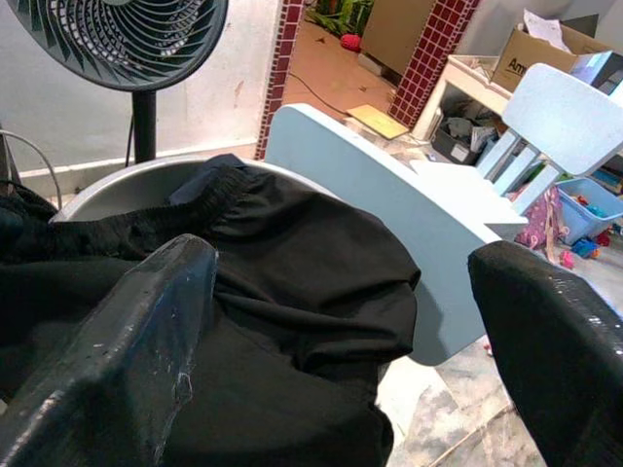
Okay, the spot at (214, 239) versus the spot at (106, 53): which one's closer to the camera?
the spot at (214, 239)

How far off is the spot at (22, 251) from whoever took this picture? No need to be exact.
approx. 30 cm

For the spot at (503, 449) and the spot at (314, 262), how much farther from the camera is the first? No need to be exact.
approx. 58 cm

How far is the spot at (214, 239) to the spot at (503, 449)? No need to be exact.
approx. 99 cm

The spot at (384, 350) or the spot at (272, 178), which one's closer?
the spot at (384, 350)

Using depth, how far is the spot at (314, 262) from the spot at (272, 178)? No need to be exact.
approx. 11 cm

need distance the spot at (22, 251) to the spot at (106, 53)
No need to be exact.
approx. 36 cm

